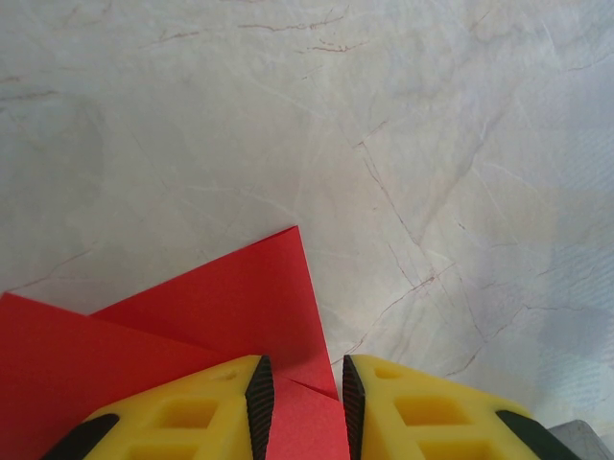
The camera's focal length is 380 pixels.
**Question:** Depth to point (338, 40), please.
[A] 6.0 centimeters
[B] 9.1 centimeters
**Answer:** [B]

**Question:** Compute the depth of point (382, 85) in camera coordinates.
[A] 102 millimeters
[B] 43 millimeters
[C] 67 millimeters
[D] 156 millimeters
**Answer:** [A]

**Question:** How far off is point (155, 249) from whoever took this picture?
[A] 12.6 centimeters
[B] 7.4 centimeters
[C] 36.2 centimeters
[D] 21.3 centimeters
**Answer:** [B]

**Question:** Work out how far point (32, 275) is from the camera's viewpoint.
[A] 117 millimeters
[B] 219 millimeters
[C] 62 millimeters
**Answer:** [C]

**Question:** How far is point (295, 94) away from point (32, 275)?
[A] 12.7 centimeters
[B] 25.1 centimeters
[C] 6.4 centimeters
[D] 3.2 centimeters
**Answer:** [C]

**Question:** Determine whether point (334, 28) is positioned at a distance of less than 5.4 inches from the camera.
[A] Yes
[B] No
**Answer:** [A]

